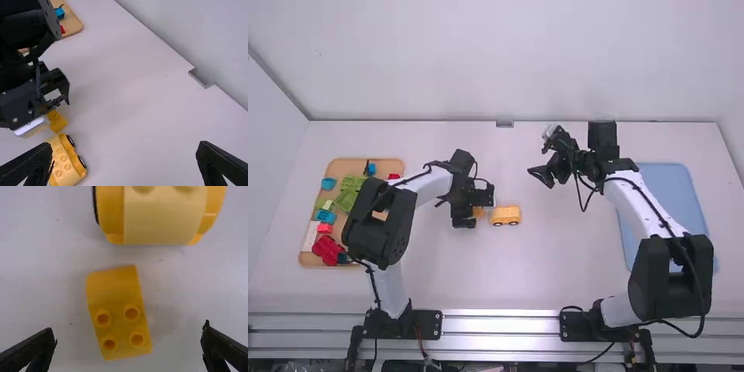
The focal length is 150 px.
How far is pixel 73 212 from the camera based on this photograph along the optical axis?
0.310 ft

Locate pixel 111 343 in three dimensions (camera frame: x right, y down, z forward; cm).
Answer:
(-1.0, 3.8, 9.2)

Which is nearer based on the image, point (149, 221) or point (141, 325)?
point (149, 221)

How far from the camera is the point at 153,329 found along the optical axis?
0.369 feet

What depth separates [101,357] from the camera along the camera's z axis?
117 mm

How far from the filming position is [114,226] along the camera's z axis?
0.07 m

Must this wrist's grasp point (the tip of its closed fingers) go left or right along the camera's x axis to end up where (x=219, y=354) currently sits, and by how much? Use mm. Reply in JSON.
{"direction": "right", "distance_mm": 47}

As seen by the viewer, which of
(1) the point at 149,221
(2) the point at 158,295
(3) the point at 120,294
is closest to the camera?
(1) the point at 149,221

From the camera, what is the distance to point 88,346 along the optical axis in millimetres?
115

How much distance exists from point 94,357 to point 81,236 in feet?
0.30

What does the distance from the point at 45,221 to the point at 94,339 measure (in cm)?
8.9

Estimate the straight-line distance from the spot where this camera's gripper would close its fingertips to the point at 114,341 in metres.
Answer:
0.009

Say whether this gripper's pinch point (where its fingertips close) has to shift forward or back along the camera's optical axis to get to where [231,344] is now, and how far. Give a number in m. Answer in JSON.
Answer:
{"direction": "back", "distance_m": 0.026}

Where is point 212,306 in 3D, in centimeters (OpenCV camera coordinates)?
(6.2, 1.9, 10.9)

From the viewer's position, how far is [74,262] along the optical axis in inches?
3.98

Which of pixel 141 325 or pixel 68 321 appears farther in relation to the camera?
pixel 68 321

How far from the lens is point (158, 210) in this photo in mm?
61

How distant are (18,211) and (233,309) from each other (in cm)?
16.1

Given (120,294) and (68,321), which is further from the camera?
(68,321)

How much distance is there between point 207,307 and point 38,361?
0.11 m

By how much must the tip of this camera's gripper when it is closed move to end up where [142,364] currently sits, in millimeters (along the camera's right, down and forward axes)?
(11, 32, 24)

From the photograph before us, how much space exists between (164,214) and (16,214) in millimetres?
92

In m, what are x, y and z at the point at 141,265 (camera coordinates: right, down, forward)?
(0.010, -0.010, 0.102)

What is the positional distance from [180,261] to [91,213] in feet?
0.22

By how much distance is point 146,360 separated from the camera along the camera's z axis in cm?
11.8

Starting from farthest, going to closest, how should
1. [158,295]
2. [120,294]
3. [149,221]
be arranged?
[158,295]
[120,294]
[149,221]

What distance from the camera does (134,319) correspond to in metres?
0.09
